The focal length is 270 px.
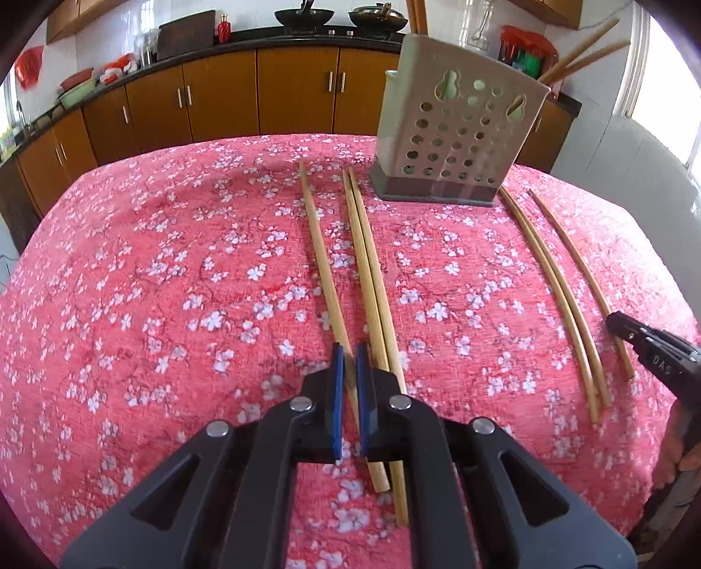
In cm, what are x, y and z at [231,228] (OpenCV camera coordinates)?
(-8.9, -4.4, 18.7)

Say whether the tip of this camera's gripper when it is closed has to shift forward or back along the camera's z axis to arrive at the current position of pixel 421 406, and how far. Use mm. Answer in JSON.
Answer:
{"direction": "back", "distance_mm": 57}

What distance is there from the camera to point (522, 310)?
0.542 ft

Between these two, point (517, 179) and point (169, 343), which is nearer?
point (169, 343)

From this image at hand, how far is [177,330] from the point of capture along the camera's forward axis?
0.437 feet

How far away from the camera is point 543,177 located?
13.93 inches

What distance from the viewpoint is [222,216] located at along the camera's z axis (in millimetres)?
195

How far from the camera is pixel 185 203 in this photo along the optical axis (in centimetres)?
20.2

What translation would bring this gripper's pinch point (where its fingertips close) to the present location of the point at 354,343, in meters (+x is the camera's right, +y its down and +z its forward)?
(0.003, -0.004, 0.012)

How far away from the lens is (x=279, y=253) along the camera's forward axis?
175 mm

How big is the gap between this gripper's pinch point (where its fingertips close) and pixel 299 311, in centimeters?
4.0

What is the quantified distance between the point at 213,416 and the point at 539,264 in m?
0.273

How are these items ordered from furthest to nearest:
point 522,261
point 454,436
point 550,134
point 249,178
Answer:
point 550,134
point 249,178
point 522,261
point 454,436

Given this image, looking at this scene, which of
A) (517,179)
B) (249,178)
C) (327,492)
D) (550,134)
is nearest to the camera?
(327,492)

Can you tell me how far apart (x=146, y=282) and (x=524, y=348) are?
0.259 m

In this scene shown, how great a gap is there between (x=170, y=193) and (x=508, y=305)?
305 millimetres

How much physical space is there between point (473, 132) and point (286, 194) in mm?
168

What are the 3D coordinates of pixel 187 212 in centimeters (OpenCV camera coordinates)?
(-13.8, -6.3, 19.4)

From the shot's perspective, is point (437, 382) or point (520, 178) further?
point (520, 178)

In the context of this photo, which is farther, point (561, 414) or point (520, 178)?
point (520, 178)

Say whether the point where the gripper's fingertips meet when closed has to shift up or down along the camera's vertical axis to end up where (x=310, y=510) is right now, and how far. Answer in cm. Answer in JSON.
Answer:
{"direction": "down", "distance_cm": 6.5}

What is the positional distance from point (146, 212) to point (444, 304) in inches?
10.32

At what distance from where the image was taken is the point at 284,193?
0.218m

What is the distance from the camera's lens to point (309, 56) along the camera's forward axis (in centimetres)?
89.8

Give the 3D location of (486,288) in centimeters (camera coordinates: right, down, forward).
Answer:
(9.8, 0.2, 17.4)

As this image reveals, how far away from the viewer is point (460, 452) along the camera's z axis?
0.062m

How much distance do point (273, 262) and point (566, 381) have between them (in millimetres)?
219
